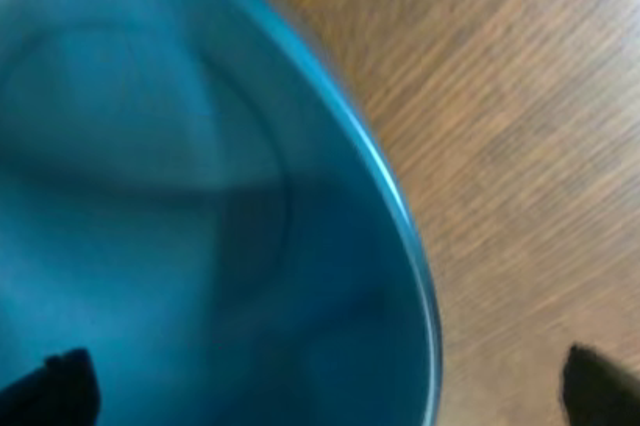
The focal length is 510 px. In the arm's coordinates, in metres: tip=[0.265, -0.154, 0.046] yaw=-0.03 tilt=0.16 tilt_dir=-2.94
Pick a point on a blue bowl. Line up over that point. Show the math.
Blue bowl: pixel (111, 191)
Going straight down, the gripper lands at: (343, 249)
Gap right in the image ≈ -0.070 m
Gap up in the image ≈ 0.007 m
Image right, in the arm's axes = (cos(yaw), sin(yaw)) = (cos(-0.03), sin(-0.03)) = (1.000, -0.030)
Image up, in the arm's axes = (-sin(yaw), cos(yaw)) = (0.030, 1.000)
Move = gap right × image right + gap up × image up = -0.070 × (1.000, -0.030) + 0.007 × (0.030, 1.000) = (-0.070, 0.009) m
Goal = tip + move = (0.265, -0.154) + (-0.070, 0.009) = (0.195, -0.145) m
Distance to move = √((-0.070)² + 0.009²) = 0.071 m
Lined up to begin with (within 0.02 m)? 0.071 ≥ 0.02, so no
